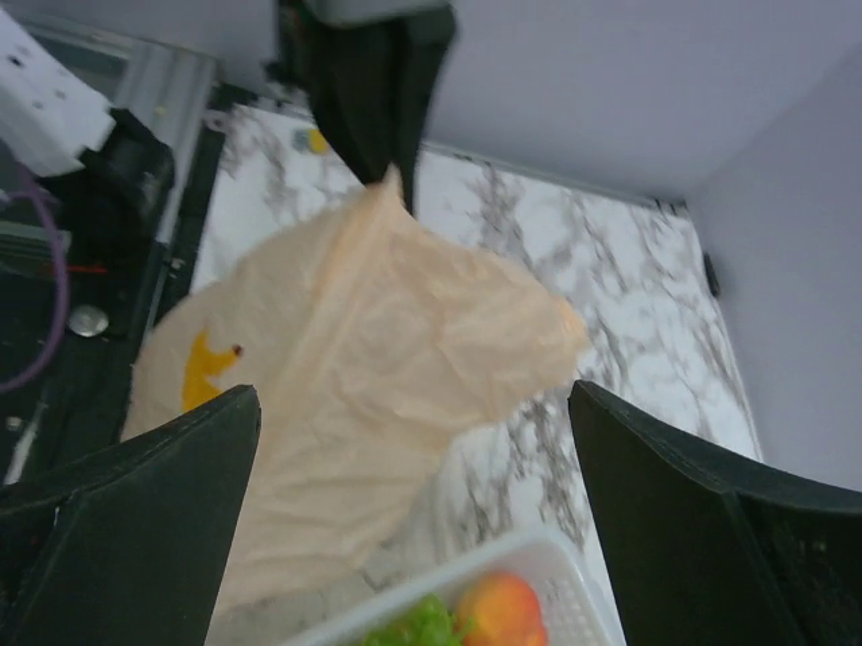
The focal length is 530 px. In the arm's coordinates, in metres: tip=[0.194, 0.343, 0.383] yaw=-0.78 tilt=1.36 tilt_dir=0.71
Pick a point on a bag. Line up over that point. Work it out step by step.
Bag: at (384, 339)
Where the gripper would land: (318, 493)
Error right in the image ~ 0.019 m
Error up in the image ~ 0.068 m
Image right, in the arm's axes = (cos(yaw), sin(yaw)) = (cos(-0.78), sin(-0.78)) = (0.711, -0.703)
Image up, in the arm's axes = (-sin(yaw), cos(yaw)) = (0.703, 0.711)
Move = error right * image right + error up * image up = 0.019 * (0.711, -0.703) + 0.068 * (0.703, 0.711) = (0.061, 0.035) m
Target = tip + move = (0.194, 0.343) + (0.061, 0.035) = (0.255, 0.378) m
Length of the move = sqrt(0.061**2 + 0.035**2) = 0.070 m
Lined up before the move (within 0.02 m)? 0.070 >= 0.02, so no
